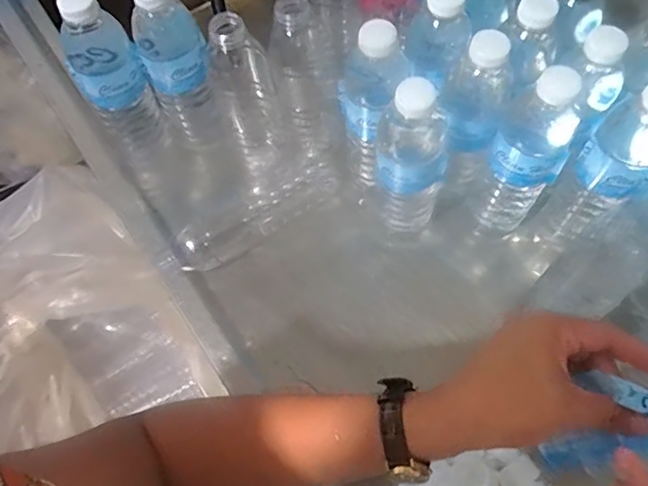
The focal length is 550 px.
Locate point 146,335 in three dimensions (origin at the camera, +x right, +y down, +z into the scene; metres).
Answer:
(-0.339, 0.177, 1.034)

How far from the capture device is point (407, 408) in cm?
31.2

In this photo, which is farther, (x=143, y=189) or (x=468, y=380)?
(x=143, y=189)

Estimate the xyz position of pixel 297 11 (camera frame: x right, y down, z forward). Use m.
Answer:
(-0.022, -0.198, 0.478)

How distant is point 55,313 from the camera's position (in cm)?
79.7

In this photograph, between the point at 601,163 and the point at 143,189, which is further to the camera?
the point at 143,189

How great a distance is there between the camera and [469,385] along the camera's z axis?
31.0cm

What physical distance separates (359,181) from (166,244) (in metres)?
0.22

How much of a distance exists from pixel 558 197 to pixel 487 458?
0.27 m

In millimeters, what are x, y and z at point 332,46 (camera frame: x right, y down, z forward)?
(9, -209, 592)

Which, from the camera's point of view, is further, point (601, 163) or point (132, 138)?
point (132, 138)

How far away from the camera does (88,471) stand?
31.3 centimetres

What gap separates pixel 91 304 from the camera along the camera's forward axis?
81.1 cm

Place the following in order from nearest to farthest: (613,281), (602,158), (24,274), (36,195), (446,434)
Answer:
(446,434), (613,281), (602,158), (24,274), (36,195)

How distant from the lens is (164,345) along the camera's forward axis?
105.8cm

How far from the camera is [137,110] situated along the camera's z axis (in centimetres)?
59.7

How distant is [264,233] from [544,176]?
0.29m

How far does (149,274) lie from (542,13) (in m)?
0.64

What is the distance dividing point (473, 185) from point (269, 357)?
0.29 meters

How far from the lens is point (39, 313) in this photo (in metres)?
0.81

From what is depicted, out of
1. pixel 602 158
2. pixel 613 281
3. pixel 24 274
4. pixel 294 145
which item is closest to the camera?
pixel 613 281

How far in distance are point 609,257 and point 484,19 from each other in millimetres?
258

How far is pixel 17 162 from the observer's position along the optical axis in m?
1.57
